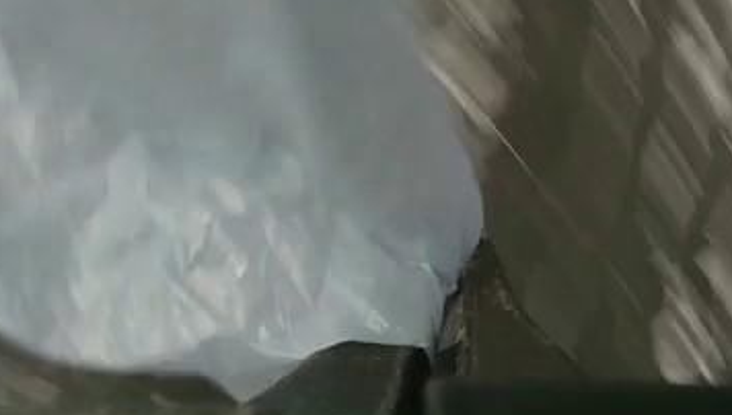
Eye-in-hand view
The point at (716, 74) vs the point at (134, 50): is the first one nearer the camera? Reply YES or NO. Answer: NO
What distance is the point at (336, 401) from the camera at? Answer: 8.1 centimetres
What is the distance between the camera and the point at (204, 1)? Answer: 17.8 centimetres
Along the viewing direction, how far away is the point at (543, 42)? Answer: 31.8 centimetres
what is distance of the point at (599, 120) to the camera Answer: 29.9 centimetres
